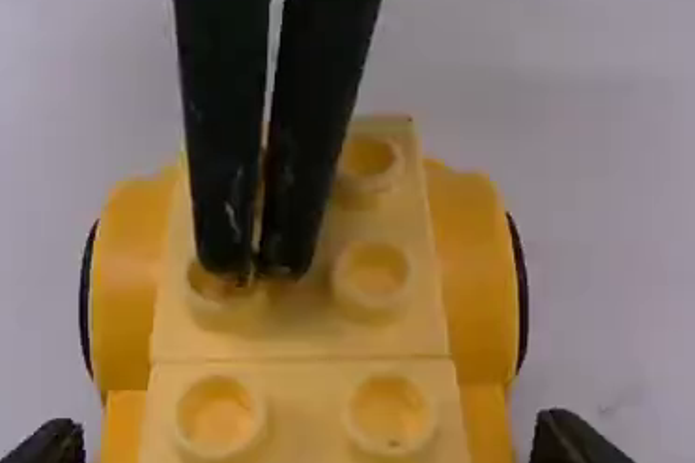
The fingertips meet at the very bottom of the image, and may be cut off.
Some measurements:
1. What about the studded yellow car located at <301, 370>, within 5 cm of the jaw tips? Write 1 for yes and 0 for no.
1
